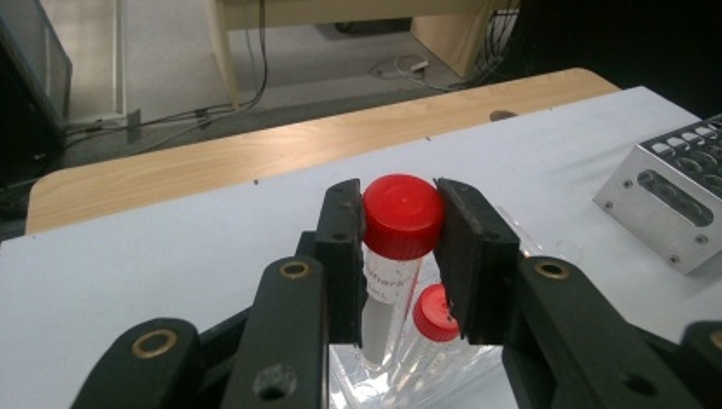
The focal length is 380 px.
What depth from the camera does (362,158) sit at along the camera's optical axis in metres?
0.40

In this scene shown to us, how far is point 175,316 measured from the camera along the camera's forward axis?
0.27 meters

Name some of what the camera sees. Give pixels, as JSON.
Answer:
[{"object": "clear tube", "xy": [386, 292]}]

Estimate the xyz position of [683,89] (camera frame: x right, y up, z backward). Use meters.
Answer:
(0.852, 0.304, -0.991)

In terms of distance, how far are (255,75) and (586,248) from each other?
1795mm

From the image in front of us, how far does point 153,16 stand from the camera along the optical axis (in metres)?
2.22

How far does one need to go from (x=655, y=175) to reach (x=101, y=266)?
0.47 metres

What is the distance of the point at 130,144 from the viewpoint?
141.6 centimetres

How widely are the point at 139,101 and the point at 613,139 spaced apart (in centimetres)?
176.4

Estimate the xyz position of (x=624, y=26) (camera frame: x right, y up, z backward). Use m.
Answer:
(0.769, 0.519, -1.094)

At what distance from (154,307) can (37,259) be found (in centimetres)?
10.7

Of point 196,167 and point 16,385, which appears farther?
point 196,167

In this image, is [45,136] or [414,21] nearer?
[45,136]

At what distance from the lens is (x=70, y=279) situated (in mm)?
276

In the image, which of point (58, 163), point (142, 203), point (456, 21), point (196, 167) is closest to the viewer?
point (142, 203)

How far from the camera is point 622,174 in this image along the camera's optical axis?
0.35 m

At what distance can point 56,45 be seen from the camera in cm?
145.4

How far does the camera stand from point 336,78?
6.197 feet
